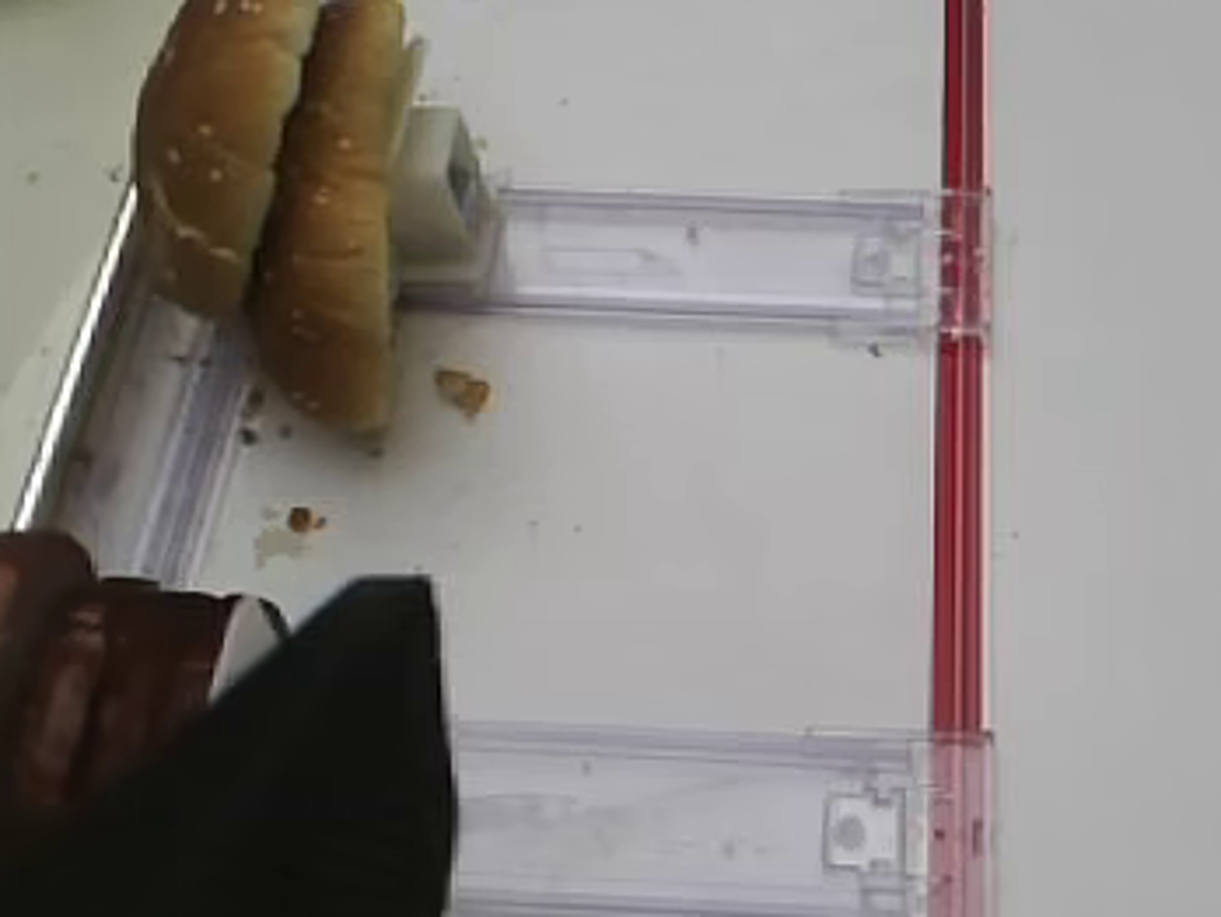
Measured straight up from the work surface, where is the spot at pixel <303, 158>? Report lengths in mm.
Approximately 76mm
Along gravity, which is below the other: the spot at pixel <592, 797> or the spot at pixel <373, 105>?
The spot at pixel <592, 797>
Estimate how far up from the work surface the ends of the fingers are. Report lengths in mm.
Approximately 216mm
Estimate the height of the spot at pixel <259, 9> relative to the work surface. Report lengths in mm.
Approximately 101mm
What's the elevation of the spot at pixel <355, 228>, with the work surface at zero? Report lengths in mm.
Approximately 70mm
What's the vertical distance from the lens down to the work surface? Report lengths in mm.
Approximately 333mm
